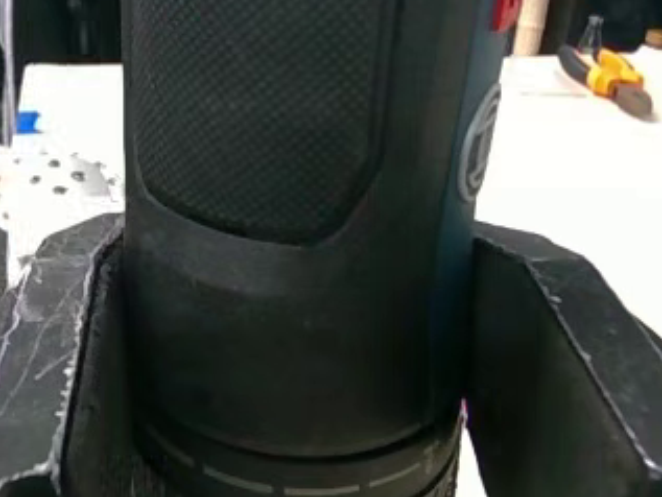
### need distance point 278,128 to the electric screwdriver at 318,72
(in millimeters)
6 millimeters

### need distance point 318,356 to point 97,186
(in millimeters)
237 millimeters

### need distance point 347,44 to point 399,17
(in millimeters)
4 millimeters

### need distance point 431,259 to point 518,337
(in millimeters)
12 millimeters

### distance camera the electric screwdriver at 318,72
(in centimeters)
6.4 centimeters

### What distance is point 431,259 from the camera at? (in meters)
0.076 meters

